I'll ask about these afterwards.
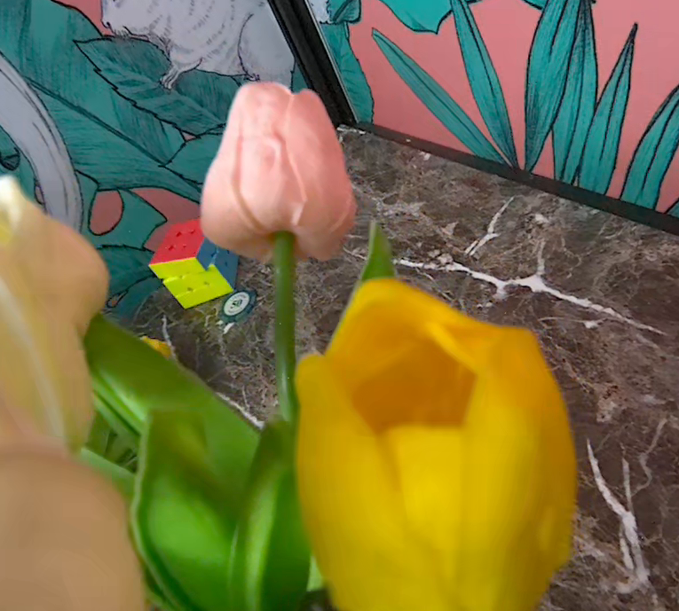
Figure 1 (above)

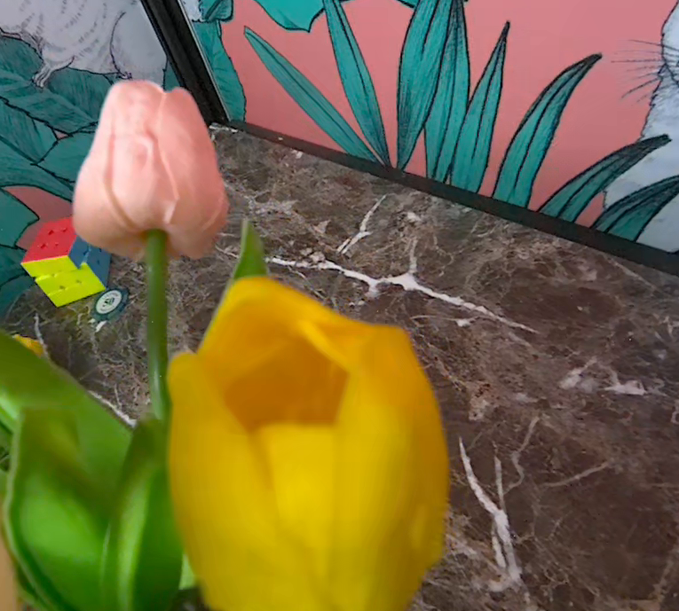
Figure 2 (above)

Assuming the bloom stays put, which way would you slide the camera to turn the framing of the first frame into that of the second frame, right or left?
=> right
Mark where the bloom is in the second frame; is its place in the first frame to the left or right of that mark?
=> right
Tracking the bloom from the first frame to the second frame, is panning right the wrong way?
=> yes
